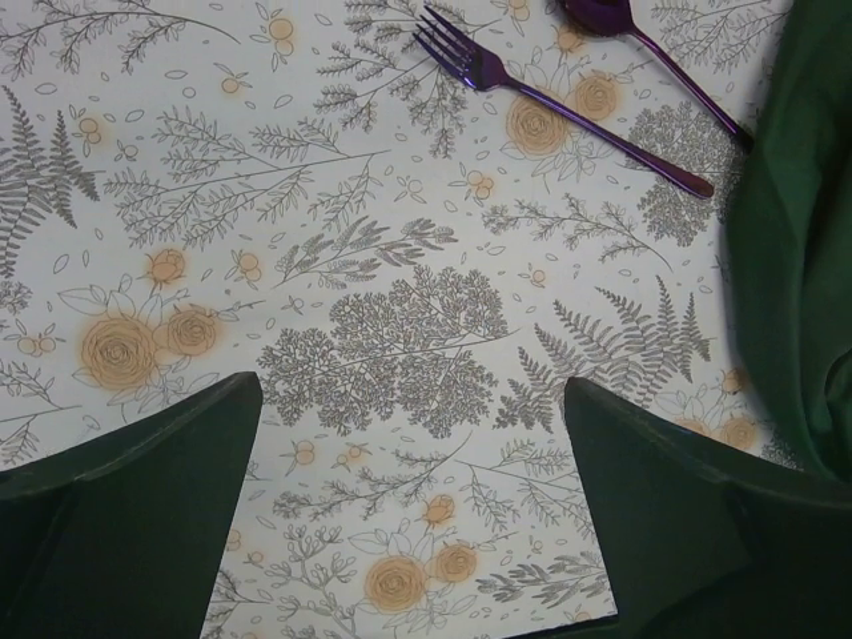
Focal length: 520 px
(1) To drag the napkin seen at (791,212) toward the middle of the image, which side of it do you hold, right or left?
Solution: left
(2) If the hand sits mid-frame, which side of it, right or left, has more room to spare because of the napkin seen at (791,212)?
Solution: left
